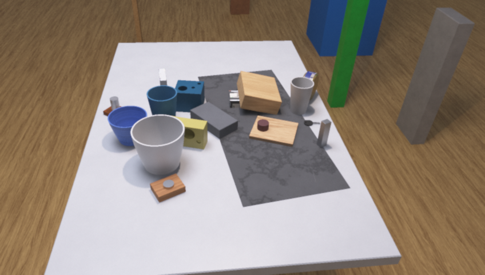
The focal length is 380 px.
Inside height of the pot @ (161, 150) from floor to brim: 95 millimeters
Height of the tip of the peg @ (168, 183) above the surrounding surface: 6 millimeters
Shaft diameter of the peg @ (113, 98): 23 millimeters
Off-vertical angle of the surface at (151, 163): 11°
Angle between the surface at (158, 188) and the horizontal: 0°
